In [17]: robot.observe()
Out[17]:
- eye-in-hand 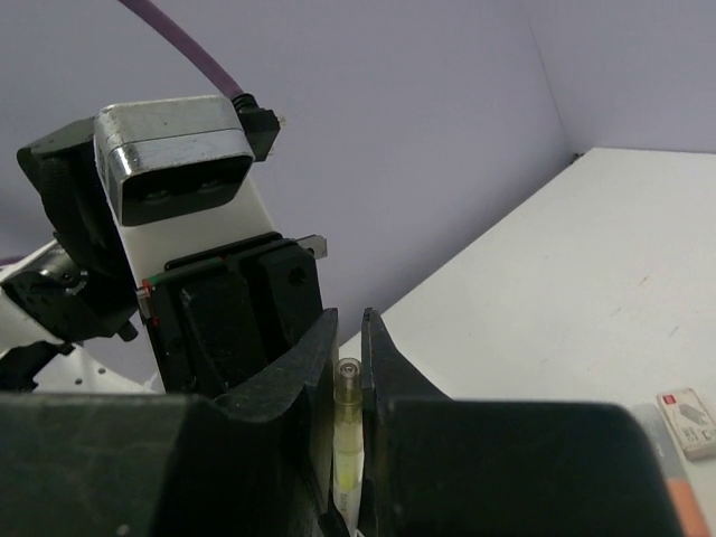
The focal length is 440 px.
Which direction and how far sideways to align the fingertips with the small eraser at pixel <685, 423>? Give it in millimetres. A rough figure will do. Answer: 271 mm to the right
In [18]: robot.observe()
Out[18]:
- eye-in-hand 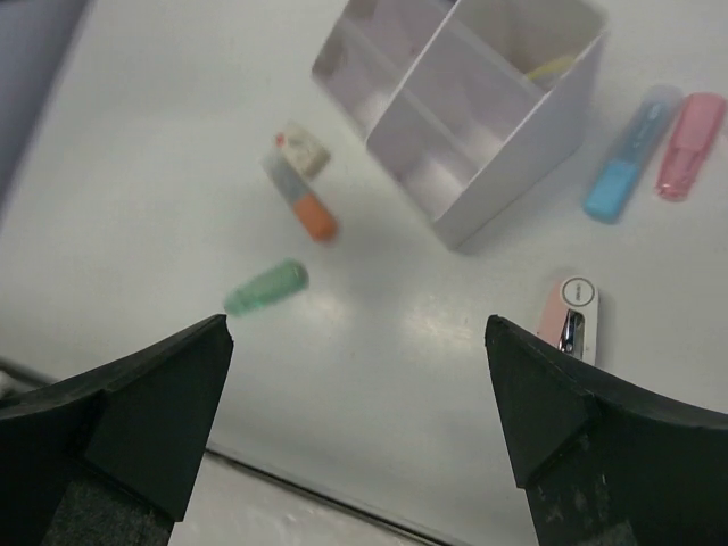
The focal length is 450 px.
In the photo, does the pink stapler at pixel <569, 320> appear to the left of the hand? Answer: No
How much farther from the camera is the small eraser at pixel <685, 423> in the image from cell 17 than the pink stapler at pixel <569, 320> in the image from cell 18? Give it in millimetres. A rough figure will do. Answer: 51 mm
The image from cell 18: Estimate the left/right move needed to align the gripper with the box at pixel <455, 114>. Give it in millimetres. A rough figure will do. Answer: 73 mm to the right
